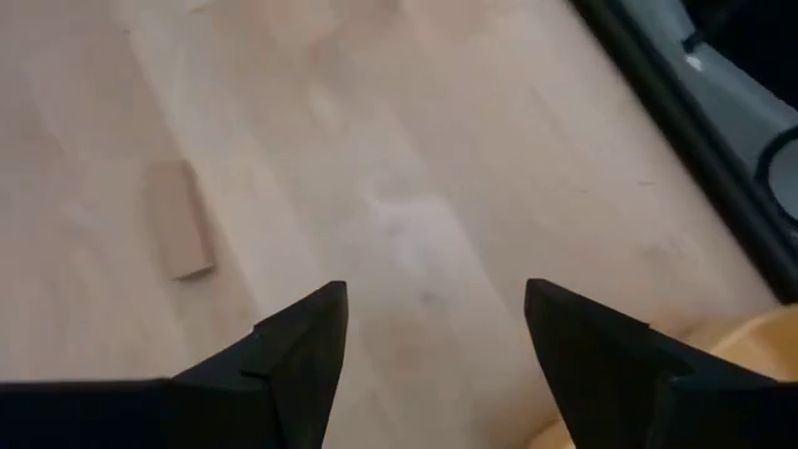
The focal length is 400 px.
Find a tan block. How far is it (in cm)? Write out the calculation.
Pixel: (178, 218)
Endpoints: (162, 161), (191, 279)
Size in the image = sqrt((191 - 162)^2 + (279 - 161)^2) = 122 px
Real size: about 8.3 cm
Distance = focal length * real size / size in the image = 400 * 8.3 / 122 = 27.2 cm
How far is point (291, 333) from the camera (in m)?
0.07
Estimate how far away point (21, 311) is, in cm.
25.2
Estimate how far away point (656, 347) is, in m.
0.07
